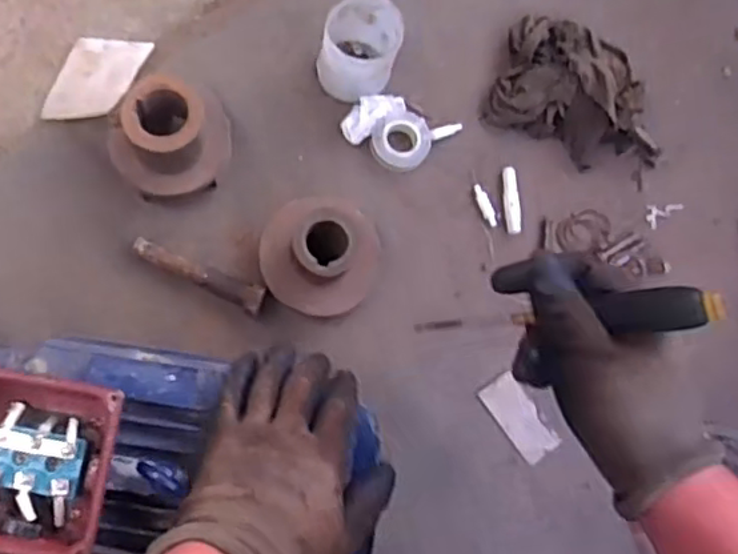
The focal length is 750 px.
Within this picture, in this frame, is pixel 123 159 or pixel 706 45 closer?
pixel 123 159

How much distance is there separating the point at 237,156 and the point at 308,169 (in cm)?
7.7

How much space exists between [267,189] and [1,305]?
292 mm

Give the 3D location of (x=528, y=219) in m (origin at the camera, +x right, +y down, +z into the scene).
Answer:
(0.161, -0.065, 0.824)

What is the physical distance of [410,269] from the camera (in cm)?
79.3

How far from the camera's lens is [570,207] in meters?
0.839

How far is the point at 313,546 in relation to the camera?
1.551 ft

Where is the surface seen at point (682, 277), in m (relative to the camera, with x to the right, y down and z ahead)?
(0.311, -0.006, 0.831)

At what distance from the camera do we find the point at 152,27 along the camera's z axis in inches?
32.06

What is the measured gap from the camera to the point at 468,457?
0.770m

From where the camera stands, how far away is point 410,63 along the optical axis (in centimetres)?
87.3

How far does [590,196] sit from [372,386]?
1.024 feet

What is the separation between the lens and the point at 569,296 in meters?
0.447

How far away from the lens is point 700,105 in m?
0.900

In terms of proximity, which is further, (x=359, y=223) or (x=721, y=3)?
(x=721, y=3)

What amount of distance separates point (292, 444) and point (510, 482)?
327 millimetres

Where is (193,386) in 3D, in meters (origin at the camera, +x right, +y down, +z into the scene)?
(-0.135, 0.081, 0.568)

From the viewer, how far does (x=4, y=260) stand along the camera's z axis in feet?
2.350

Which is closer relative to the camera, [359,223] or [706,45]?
[359,223]

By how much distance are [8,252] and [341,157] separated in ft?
1.184

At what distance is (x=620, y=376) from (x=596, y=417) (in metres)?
0.030
